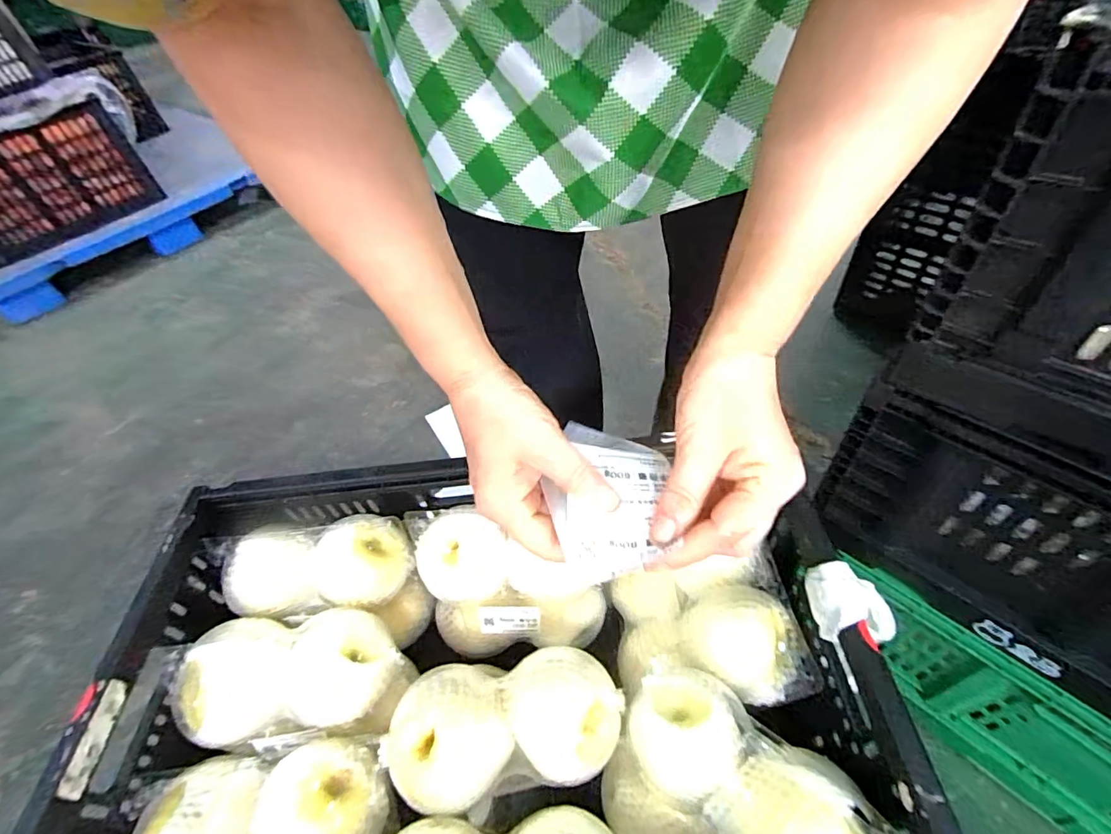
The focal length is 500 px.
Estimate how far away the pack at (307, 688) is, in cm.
45.2
